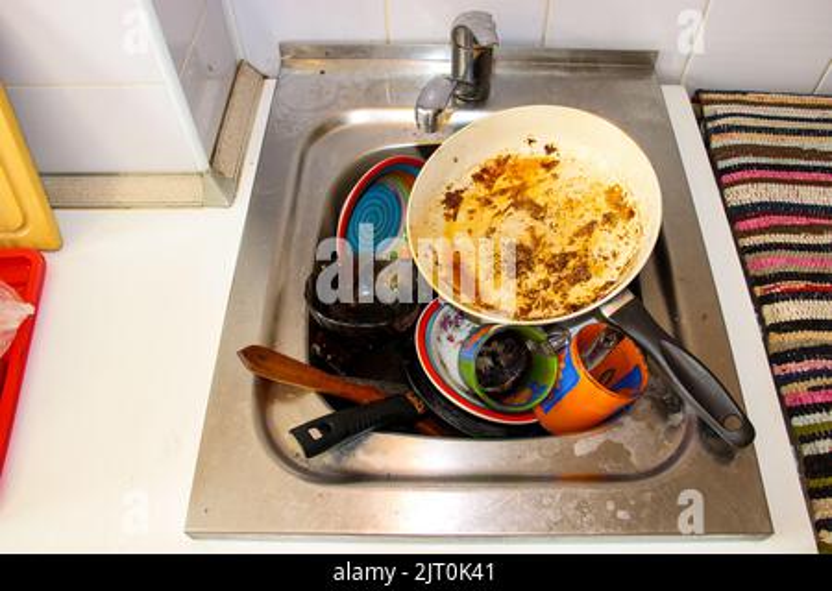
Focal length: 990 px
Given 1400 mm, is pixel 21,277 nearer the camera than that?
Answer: Yep.
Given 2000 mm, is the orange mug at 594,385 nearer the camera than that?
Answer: Yep.
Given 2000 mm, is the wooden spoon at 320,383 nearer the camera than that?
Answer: Yep.
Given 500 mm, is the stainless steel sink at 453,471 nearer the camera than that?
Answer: Nope.
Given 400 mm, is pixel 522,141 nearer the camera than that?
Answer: Nope.
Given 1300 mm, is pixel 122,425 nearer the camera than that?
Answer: Yep.
